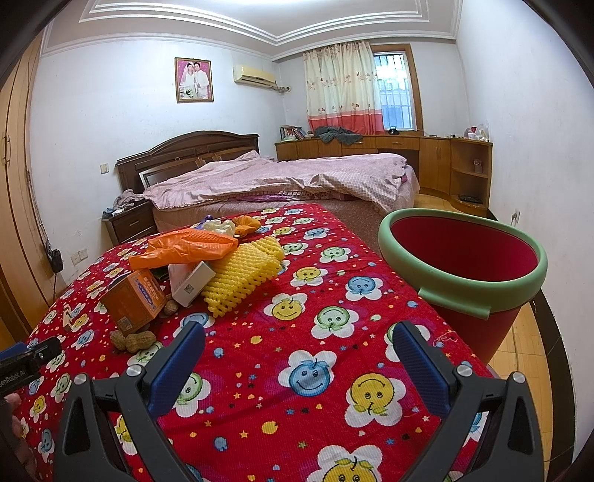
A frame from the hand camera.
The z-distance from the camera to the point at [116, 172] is 1517 mm.
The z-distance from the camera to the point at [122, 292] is 150 mm.
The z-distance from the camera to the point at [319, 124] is 3251 mm.
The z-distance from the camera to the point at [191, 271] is 208 mm.
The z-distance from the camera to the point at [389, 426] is 91 mm.
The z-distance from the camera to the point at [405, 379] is 115 mm.
